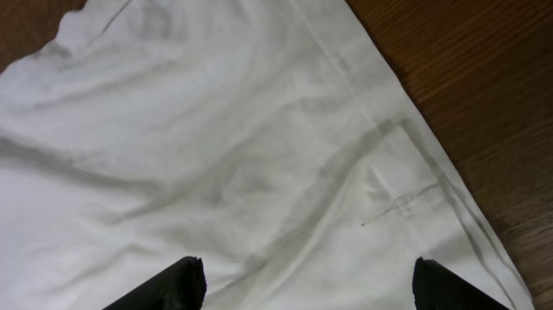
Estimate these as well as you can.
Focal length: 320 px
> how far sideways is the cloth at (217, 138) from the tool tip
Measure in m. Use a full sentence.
The lateral shift required before the jaws line up with the cloth at (217, 138) is 0.058 m to the left.
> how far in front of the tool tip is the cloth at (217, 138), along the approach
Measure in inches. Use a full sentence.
Depth-wise, along the approach, the cloth at (217, 138) lies in front of the fingers by 4.5 in.
